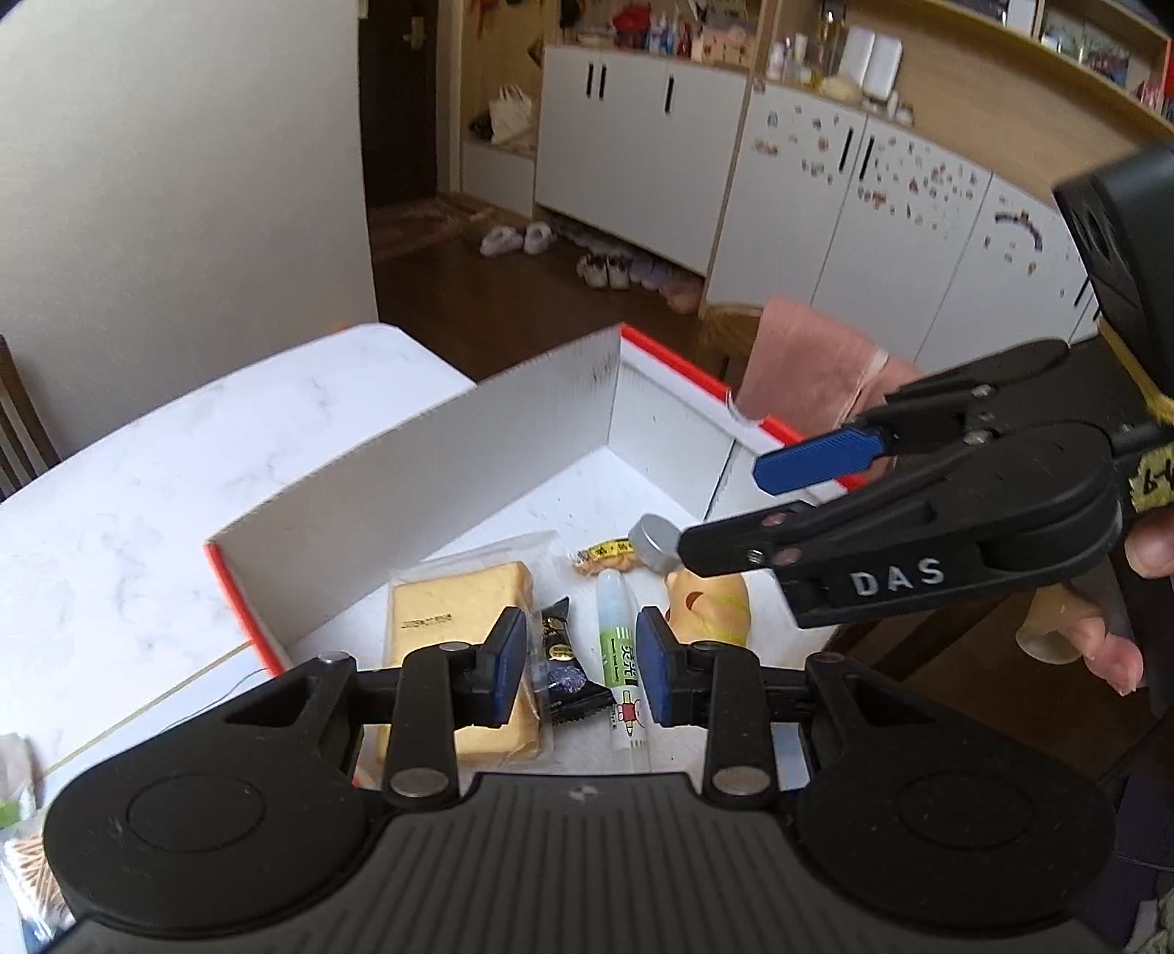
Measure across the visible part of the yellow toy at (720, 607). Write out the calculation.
Physical span ~ 4.3 cm
Opposite edges: (670, 605), (749, 609)
Span in pixels = sqrt((749 - 670)**2 + (609 - 605)**2) = 79 px
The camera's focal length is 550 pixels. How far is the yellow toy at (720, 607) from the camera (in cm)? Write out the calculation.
Depth = focal length * physical span / span in pixels = 550 * 4.3 / 79 = 29.9 cm
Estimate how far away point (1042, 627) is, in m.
0.126
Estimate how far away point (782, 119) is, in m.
1.362
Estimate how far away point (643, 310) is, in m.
2.073
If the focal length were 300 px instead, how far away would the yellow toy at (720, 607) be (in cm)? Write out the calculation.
Depth = focal length * physical span / span in pixels = 300 * 4.3 / 79 = 16.3 cm
